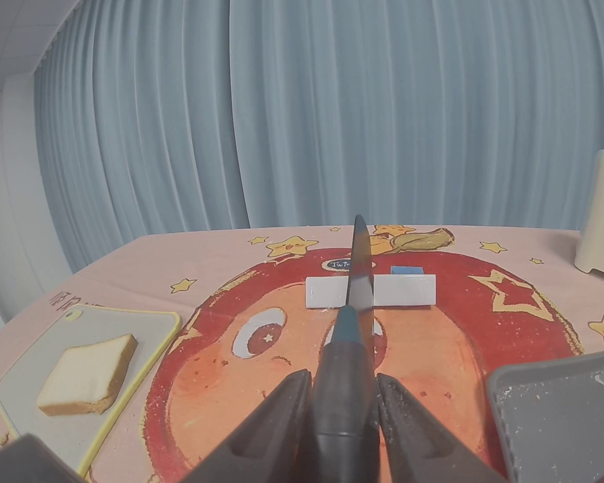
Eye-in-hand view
**Can you estimate how far the point at (323,291) is from the spot at (432,369)?**
approx 111 millimetres

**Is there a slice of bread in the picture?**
Yes, there is a slice of bread on the left.

**Which one is closer to the lens, the point at (342,395) or the point at (323,291), in this image?**
That's the point at (342,395).

**Checking: how far is the spot at (165,107) from my camera right now?**
The spot at (165,107) sits about 1010 millimetres away.

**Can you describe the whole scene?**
A table is covered with a pink cloth printed with stars and a large red and orange cartoon face, and pleated blue-grey curtains hang behind it. Bread rests on a pale board with a yellow edge at the left, a grey tray sits at the right, and a white object lies near the middle. A dark gripper and a long pointed object fill the centre foreground.

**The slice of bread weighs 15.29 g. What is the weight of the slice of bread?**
The slice of bread weighs 15.29 g.

**I'm trying to figure out if the spot at (432,369) or the spot at (445,231) is closer to the camera. Which?**
The spot at (432,369) sits closer.

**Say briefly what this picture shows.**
A gripper reaches over a table with a colourful cartoon cloth, with a slice of bread on a board to one side and a grey tray on the other.

